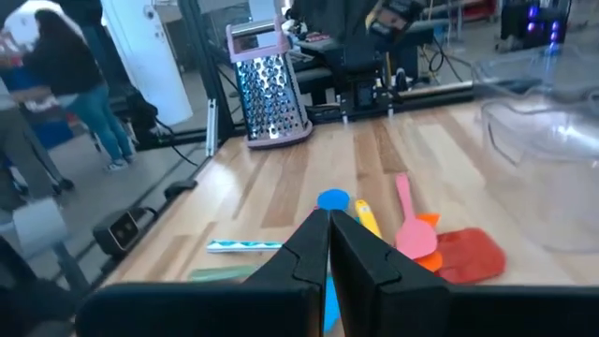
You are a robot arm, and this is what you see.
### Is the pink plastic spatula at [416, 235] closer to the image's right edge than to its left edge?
Yes.

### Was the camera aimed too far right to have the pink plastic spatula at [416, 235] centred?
No.

